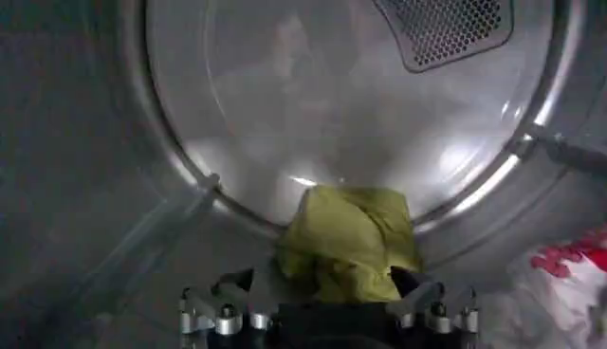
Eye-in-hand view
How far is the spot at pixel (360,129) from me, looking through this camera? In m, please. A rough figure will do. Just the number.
0.41

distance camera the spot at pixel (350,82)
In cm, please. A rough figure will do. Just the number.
39

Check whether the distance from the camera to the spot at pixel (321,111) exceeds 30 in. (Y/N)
N

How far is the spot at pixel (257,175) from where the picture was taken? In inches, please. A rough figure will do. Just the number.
17

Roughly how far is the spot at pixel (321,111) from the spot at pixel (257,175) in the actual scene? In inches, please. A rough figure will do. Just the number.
5

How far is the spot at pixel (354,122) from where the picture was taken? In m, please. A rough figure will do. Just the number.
0.40

